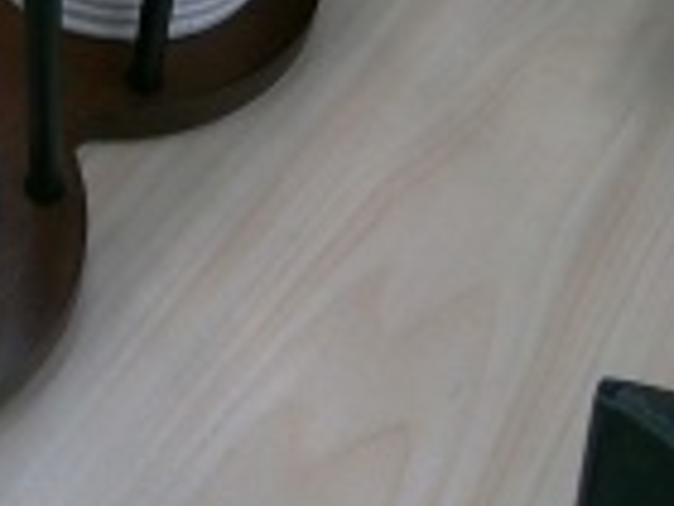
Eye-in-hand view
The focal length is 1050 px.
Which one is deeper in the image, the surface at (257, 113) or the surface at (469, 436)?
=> the surface at (257, 113)
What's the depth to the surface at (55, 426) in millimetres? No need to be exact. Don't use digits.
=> one hundred ninety-seven millimetres
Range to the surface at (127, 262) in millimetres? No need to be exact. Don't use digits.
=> two hundred twenty-three millimetres
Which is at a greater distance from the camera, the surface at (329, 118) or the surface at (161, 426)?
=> the surface at (329, 118)
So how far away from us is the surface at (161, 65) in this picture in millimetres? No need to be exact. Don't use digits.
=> two hundred thirty-one millimetres
